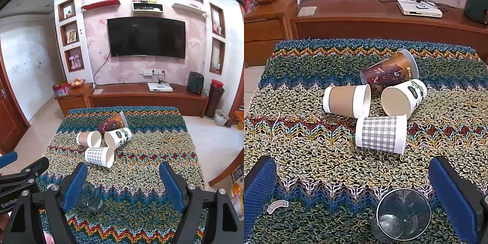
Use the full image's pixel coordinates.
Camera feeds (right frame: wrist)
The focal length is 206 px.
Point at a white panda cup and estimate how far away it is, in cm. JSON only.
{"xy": [403, 97], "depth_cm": 37.5}
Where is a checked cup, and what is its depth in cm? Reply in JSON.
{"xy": [380, 134], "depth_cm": 33.8}
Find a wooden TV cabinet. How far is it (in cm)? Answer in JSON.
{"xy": [383, 25], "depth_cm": 143.6}
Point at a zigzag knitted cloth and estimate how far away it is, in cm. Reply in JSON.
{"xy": [316, 173], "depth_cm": 35.0}
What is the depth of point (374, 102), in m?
0.460
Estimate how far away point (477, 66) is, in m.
0.547
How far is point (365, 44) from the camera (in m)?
0.612
